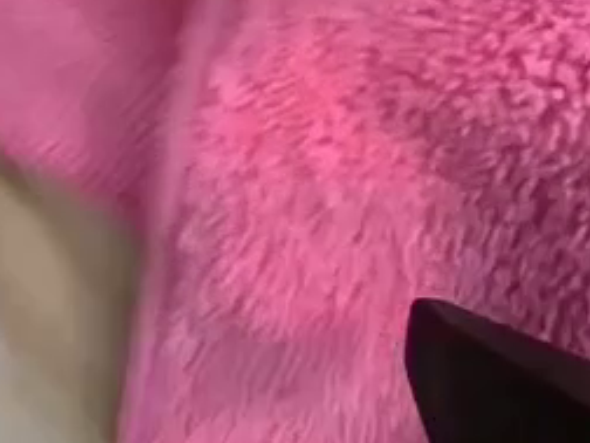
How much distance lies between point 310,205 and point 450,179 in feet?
0.072

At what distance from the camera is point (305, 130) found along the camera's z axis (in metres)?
0.121

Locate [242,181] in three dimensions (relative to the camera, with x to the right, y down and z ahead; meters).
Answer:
(-0.009, -0.006, 0.120)

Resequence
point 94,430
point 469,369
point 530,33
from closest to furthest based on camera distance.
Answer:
point 469,369 → point 530,33 → point 94,430

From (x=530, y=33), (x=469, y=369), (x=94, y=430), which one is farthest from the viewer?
(x=94, y=430)

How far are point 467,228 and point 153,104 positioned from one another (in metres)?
0.054

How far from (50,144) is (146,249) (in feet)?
0.078

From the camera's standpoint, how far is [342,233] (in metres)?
0.129

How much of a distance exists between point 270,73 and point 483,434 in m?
0.057

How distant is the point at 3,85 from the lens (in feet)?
0.363

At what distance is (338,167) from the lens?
124mm

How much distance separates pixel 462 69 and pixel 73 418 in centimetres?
9.0

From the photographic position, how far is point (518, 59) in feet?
0.391

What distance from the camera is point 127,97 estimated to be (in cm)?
11.5

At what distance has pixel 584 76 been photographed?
0.120 m

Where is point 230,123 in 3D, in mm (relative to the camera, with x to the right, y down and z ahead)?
(-10, -15, 116)

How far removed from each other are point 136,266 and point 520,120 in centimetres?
6.4

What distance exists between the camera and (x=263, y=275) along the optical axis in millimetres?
127

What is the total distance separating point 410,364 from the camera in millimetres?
114

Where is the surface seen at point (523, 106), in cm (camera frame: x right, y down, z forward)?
(3.2, -1.7, 12.1)

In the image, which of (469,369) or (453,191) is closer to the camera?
(469,369)
